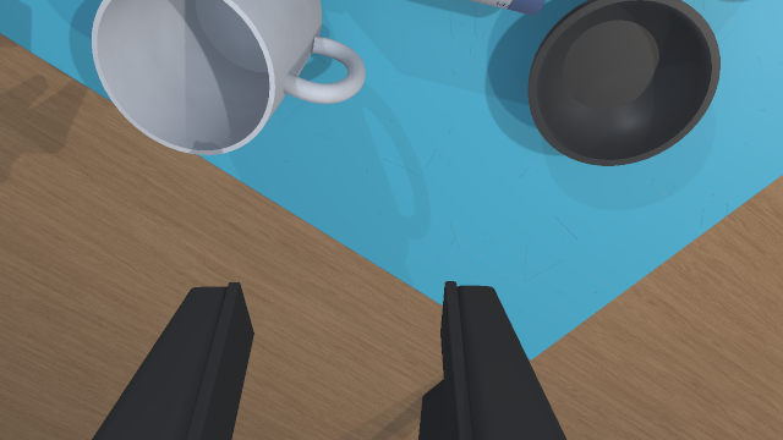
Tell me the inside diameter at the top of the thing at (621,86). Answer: 9.2 centimetres
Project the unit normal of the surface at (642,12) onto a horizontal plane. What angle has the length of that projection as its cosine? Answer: 49°
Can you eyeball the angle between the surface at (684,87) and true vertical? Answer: 33°
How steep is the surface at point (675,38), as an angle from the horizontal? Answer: 44°
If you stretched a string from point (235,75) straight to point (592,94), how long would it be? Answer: 22.3 centimetres
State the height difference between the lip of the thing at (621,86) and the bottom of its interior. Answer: 3.2 centimetres
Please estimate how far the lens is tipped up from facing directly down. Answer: 35°
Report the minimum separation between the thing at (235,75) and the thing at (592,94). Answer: 9.2 centimetres
